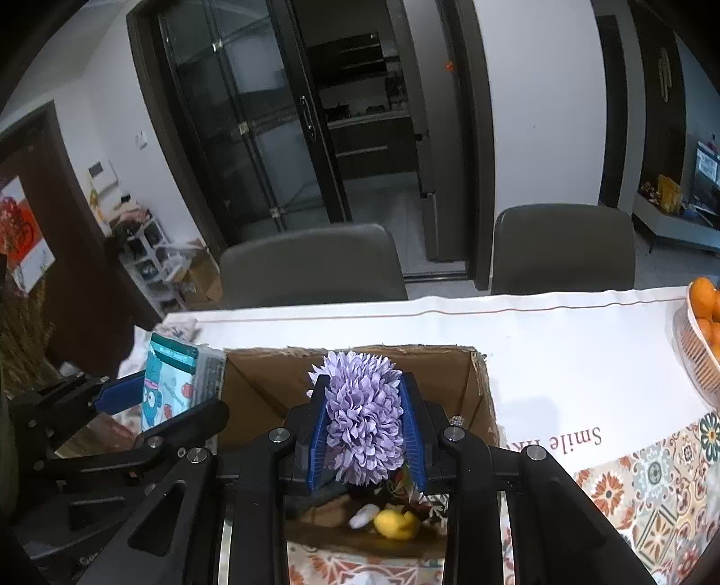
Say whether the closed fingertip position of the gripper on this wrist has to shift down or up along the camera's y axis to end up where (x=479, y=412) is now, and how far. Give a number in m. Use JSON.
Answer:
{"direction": "down", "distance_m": 0.039}

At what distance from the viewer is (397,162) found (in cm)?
273.0

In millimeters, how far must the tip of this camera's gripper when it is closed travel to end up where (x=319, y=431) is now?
48

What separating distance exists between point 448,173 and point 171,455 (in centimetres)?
146.7

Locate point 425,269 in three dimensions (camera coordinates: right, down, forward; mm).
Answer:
(382, -252, 1698)

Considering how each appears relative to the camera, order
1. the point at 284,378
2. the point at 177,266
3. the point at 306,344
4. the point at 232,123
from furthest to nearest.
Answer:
1. the point at 177,266
2. the point at 232,123
3. the point at 306,344
4. the point at 284,378

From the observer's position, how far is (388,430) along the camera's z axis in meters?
0.101

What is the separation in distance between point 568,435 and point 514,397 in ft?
0.302

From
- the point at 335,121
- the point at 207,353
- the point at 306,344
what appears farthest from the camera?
the point at 335,121

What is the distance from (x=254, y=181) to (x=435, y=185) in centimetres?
94.5

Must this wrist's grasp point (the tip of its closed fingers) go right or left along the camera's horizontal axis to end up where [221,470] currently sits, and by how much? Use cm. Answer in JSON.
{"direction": "left", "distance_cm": 4.4}

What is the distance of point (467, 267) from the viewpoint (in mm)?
1548

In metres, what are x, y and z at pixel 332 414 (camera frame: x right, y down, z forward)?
(-0.013, 0.041, 0.104)

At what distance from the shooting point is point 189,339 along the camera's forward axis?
0.484 meters

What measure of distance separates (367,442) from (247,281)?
0.495 metres

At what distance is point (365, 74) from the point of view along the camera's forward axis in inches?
91.15

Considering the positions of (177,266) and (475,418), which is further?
(177,266)

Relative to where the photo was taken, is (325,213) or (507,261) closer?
(507,261)

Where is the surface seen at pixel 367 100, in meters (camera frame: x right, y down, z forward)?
(0.041, -2.436, 2.556)

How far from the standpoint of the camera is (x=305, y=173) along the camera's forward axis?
1221 mm

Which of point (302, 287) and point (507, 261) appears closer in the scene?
point (507, 261)

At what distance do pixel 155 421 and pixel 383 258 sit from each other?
1.309 feet

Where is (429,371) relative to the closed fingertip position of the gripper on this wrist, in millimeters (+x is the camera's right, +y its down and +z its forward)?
(52, 14, 92)

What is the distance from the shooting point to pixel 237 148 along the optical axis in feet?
3.703

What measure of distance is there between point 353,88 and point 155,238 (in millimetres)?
2686

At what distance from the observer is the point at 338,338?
435mm

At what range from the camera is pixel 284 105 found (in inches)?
37.90
